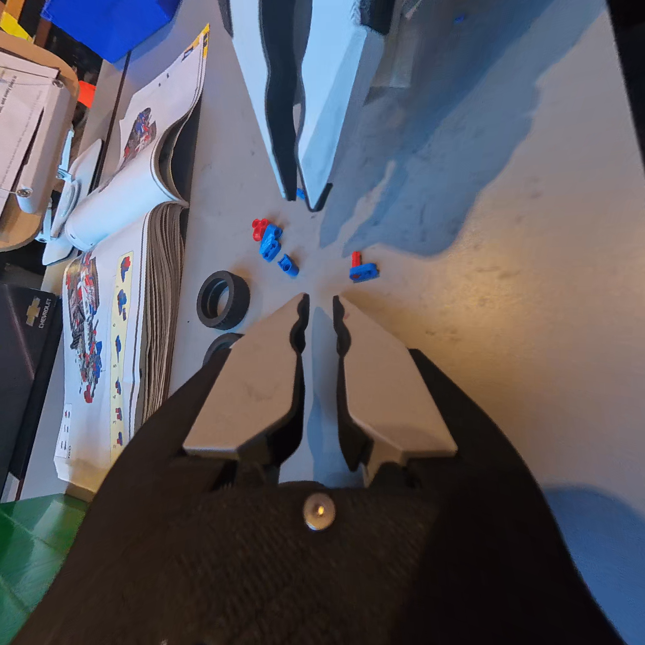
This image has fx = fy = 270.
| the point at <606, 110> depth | 107 mm |
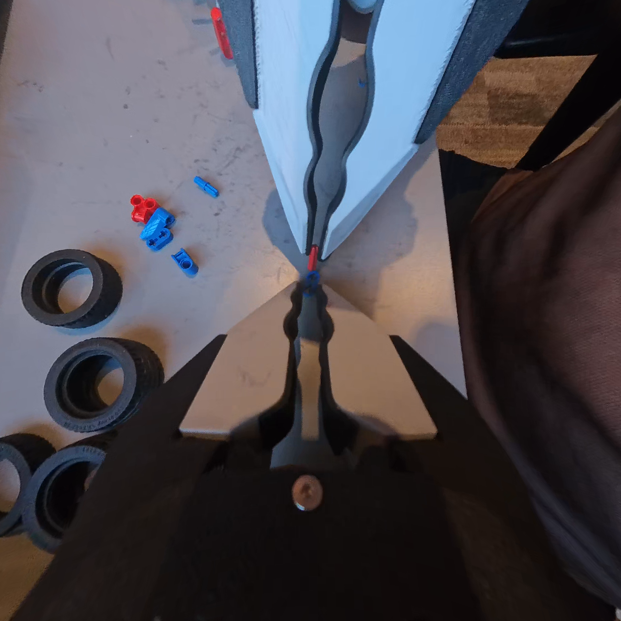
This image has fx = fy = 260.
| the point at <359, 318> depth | 104 mm |
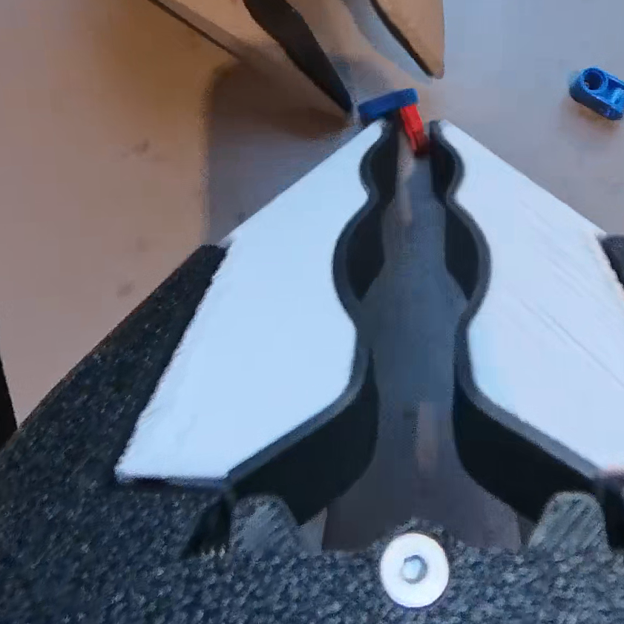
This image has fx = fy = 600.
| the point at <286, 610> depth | 56 mm |
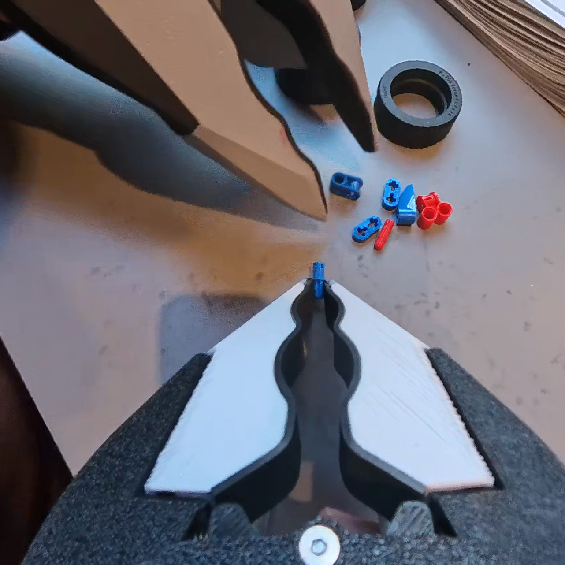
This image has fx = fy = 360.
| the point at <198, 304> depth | 160 mm |
